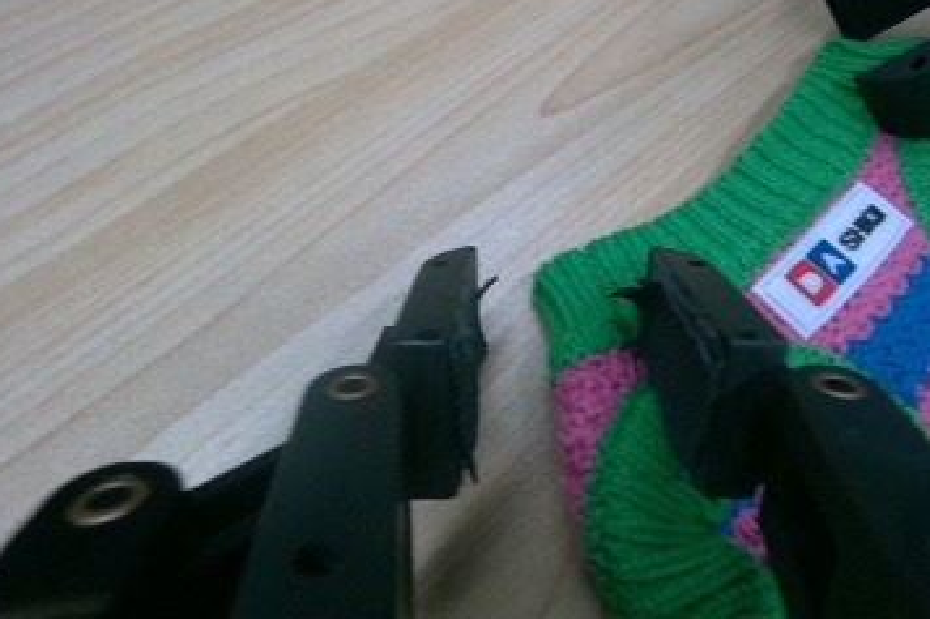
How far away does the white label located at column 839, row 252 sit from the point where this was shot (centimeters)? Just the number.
11.1
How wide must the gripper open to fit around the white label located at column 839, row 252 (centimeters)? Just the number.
1.4
